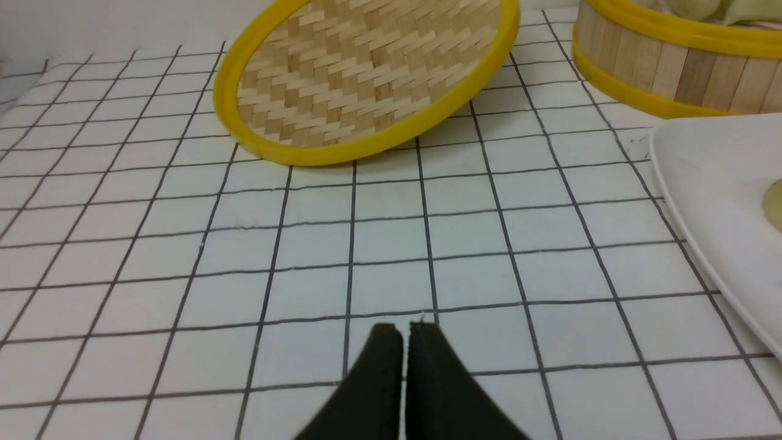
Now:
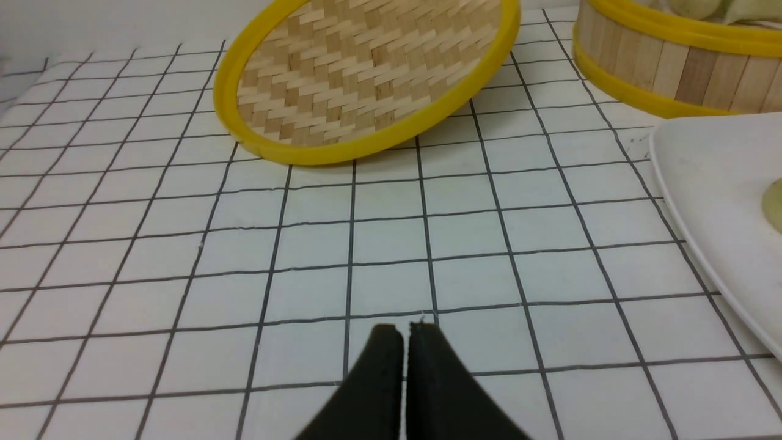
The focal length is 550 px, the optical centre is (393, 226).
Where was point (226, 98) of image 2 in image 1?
[226, 99]
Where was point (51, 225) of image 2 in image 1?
[52, 225]
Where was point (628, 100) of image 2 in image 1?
[628, 101]
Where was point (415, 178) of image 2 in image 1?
[416, 179]
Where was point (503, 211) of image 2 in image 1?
[504, 211]
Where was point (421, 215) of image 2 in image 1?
[422, 215]
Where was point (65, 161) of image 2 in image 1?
[65, 162]
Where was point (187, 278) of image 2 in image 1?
[187, 278]
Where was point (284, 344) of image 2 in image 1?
[284, 343]
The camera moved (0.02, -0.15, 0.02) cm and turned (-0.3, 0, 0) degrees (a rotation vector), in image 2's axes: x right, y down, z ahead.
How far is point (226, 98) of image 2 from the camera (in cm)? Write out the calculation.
In image 1: (226, 99)
Lens distortion: small
With the camera's turn undone = (226, 99) rotated by (0.3, 0, 0) degrees = (226, 96)
Shift in y = 96 - 98 = -2 px, too small to triangulate
Depth by eye ≈ 45.5 cm
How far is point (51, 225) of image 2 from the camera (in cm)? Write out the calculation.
In image 1: (52, 225)
Lens distortion: small
With the camera's turn undone = (52, 225) rotated by (0.3, 0, 0) degrees = (52, 222)
Shift in y = 222 - 225 = -3 px, too small to triangulate
Depth by eye ≈ 37.2 cm
